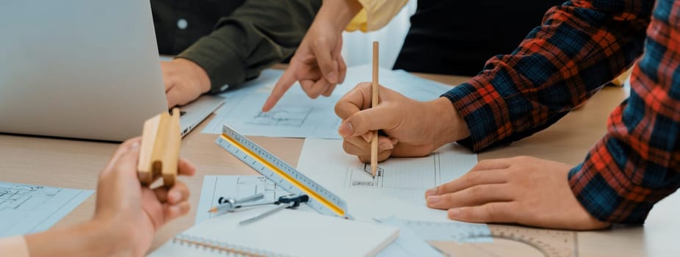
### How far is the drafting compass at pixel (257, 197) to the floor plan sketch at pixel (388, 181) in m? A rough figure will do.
0.2 metres.

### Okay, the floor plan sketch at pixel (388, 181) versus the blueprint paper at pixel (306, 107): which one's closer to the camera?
The floor plan sketch.

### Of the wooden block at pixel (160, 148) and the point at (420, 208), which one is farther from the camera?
The point at (420, 208).

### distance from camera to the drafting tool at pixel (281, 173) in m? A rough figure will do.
1.3 metres.

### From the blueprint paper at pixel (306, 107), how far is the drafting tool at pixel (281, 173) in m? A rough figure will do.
0.4 metres.

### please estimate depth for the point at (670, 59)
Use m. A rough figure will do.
1.1 metres.

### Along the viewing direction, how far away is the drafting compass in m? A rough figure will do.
1.2 metres.

